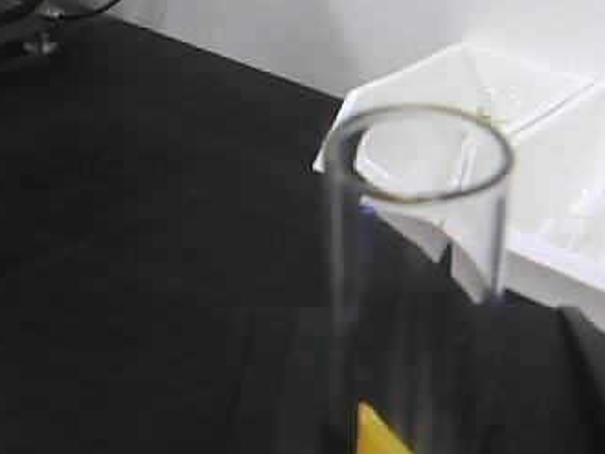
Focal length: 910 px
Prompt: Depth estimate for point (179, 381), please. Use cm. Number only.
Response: 65.9

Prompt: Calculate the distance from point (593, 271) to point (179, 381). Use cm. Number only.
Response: 30.5

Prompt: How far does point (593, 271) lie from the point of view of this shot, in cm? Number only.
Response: 65.5

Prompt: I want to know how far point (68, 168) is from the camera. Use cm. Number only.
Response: 92.9

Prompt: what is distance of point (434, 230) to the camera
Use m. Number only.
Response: 0.097

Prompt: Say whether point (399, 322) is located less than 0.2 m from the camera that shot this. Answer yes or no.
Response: Yes.

